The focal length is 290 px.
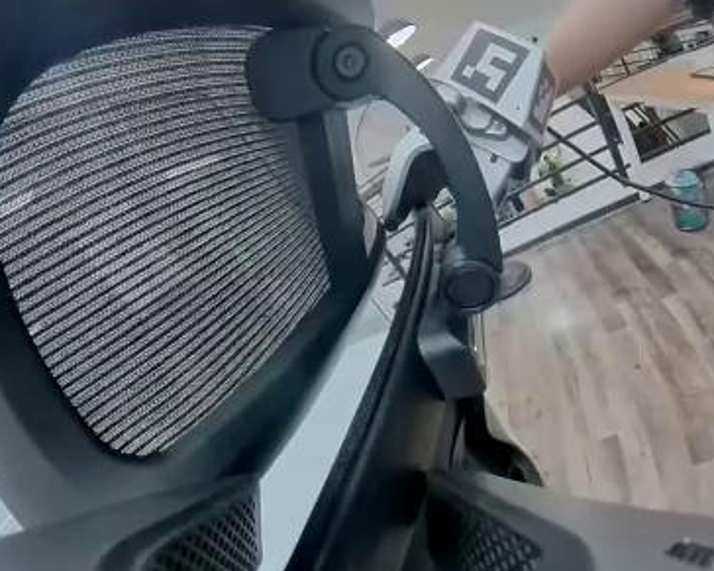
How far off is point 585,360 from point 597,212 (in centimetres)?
116.8

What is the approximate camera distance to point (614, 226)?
1381mm

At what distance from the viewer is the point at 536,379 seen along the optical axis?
40.23 inches

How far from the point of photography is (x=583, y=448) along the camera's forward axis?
0.69m

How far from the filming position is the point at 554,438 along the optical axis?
0.79m

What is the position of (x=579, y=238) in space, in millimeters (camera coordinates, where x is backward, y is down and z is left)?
(-1531, -313, -1307)

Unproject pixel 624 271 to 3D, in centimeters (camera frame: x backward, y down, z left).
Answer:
(-111.3, -10.4, -123.3)

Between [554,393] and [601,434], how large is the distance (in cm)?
24.4

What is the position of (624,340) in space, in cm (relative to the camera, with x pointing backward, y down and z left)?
(-87.8, 17.1, -100.4)

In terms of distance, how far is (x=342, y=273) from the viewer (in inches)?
7.19

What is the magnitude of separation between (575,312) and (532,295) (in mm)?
299

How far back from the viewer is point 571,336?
1067mm

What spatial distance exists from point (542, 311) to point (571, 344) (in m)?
0.28

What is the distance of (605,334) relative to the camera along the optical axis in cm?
96.0

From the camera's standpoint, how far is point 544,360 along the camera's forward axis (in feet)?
3.53

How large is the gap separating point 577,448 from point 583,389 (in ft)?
0.76

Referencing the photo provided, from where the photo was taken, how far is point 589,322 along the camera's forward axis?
3.466 ft
